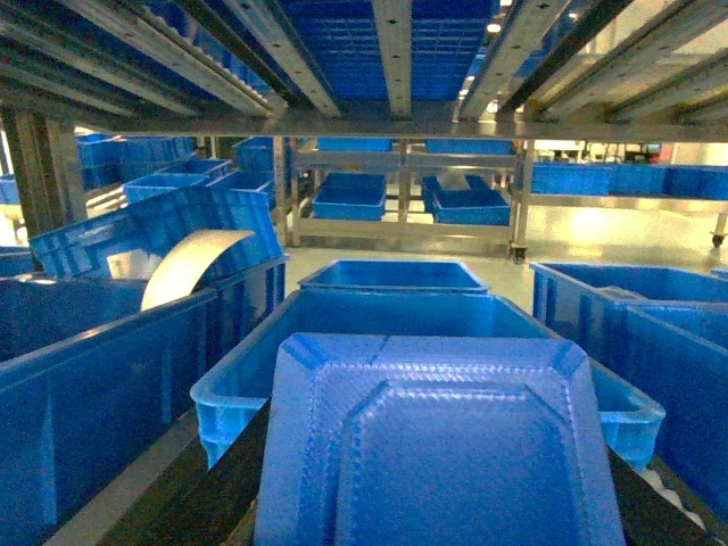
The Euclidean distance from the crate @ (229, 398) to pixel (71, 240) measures 62.8 cm.
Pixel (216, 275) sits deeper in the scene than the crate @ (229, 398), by 47.1 cm.
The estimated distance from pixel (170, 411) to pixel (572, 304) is 69.7 cm.
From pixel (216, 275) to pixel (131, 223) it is 16.0 cm.
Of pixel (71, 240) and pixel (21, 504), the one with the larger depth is pixel (71, 240).
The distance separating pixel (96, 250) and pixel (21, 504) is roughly 50.0 cm.
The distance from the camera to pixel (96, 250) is 76.4 cm.
